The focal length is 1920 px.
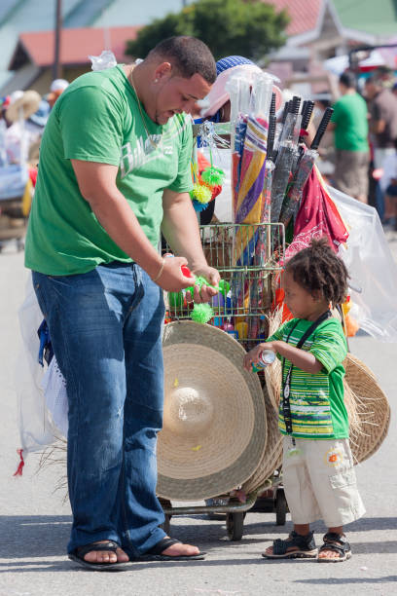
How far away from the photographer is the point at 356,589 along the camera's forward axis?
6.29m

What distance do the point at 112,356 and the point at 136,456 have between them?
1.66 ft

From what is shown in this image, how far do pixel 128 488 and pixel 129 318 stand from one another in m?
0.62

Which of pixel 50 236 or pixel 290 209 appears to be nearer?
pixel 50 236

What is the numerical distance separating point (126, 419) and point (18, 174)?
19028 mm

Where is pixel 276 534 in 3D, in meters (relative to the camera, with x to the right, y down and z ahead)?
(0.32, 0.96, 7.85)

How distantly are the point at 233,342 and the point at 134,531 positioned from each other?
2.96 ft

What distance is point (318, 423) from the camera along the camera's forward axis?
689 centimetres

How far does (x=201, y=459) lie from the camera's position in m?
7.50

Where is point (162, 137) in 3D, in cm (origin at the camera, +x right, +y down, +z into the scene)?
(-13, -57, 687)

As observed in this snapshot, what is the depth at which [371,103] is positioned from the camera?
27.3 m

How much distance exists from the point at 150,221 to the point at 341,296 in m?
0.79

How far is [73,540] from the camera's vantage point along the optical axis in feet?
22.5

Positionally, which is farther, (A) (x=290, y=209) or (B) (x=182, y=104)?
(A) (x=290, y=209)

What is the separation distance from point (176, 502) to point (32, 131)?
2237cm

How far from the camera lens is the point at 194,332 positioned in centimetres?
755

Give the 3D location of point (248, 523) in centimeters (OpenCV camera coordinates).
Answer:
(21, 96, 816)

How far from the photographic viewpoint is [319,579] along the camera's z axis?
6494mm

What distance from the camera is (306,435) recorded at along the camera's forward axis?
6911 millimetres

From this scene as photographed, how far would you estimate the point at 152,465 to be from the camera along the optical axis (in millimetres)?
7093

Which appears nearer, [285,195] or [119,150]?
[119,150]
